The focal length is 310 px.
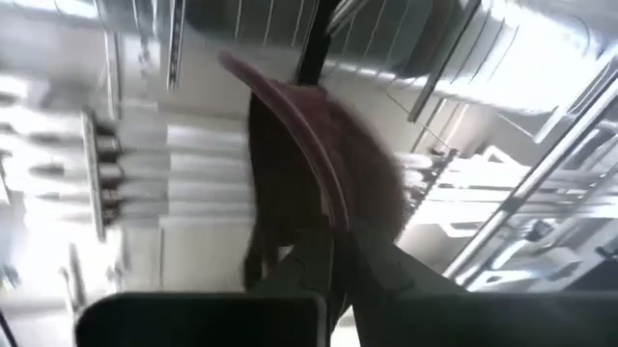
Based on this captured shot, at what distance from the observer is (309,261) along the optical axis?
0.234ft

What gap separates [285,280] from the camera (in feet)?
0.206

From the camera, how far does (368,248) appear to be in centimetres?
7.9

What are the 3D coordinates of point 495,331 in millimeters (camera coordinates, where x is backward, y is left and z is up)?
(-37, -22, -18)

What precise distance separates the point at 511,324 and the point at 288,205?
0.099m

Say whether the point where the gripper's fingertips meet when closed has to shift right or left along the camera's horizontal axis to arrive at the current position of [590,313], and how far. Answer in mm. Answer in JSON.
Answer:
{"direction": "right", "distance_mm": 23}

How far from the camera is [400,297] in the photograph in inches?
2.26

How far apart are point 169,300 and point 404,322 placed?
0.129ft

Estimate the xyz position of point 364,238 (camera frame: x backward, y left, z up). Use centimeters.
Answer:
(-8.5, -1.5, -1.7)

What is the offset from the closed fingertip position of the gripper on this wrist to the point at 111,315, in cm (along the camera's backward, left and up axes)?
(7.4, 3.3, 0.3)

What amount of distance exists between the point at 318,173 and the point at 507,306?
66 millimetres

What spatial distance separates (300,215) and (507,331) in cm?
9.4

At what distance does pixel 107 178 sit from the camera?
1703 mm

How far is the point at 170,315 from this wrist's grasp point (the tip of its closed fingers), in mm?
78

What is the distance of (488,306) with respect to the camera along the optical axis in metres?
0.036

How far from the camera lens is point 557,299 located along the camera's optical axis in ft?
0.118

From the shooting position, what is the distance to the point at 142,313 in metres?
0.036

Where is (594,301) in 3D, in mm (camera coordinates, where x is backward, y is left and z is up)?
(-36, -33, -14)

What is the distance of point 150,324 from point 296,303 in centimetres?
1.8

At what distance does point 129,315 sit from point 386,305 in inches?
1.82

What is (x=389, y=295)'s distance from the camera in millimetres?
61
